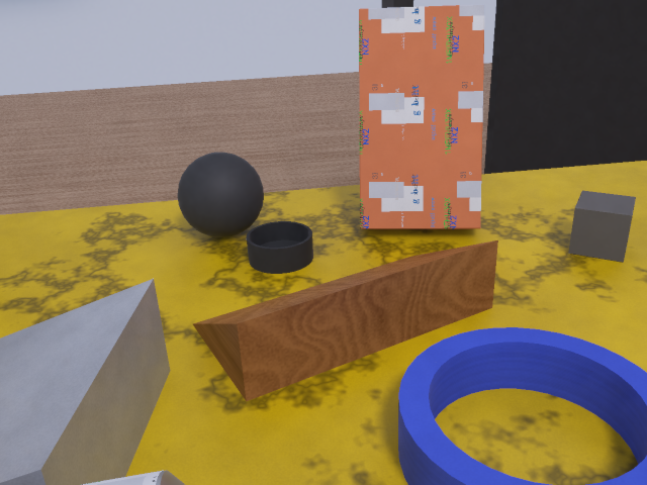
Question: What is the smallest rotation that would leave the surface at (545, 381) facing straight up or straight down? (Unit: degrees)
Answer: 90

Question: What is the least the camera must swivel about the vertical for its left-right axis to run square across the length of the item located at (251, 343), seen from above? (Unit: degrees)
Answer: 62

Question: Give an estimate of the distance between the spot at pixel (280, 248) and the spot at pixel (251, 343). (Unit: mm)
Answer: 114

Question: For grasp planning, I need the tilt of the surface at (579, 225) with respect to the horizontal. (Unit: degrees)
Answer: 90

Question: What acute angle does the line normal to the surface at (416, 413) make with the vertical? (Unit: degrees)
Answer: 0

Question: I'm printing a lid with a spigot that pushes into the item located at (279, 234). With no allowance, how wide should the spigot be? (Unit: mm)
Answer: 37

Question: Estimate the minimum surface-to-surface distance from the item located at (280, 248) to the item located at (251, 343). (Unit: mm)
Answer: 22

